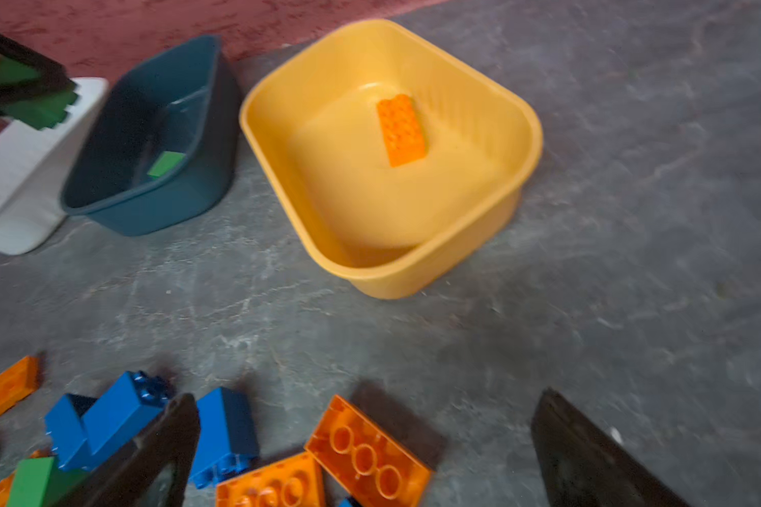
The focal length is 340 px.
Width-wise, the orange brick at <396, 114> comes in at 3.3 centimeters.
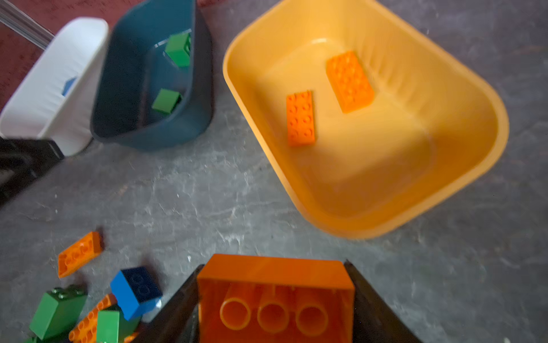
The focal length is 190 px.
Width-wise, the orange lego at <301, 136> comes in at 3.1 centimeters.
